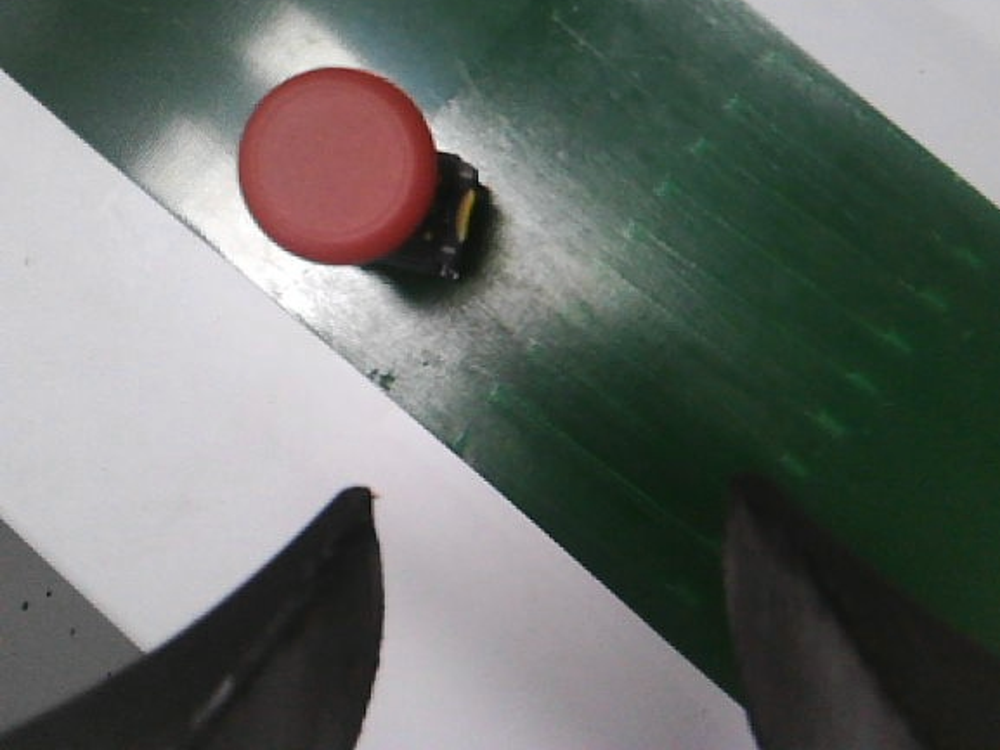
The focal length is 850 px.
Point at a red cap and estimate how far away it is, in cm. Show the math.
Position in the image: (337, 148)
Opposite edges: (337, 68), (337, 264)
Size in the image = 264 - 68 = 196 px
True size ≈ 3.9 cm
Distance from the camera = focal length × true size / size in the image = 850 × 3.9 / 196 = 16.9 cm
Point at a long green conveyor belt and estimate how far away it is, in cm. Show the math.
Position in the image: (733, 278)
Opposite edges: (451, 445), (782, 38)
Size in the image = √((782 - 451)² + (445 - 38)²) = 525 px
True size ≈ 14.2 cm
Distance from the camera = focal length × true size / size in the image = 850 × 14.2 / 525 = 23.0 cm
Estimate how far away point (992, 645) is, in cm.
22.8
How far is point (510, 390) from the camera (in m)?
0.23
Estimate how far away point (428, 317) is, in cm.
23.2
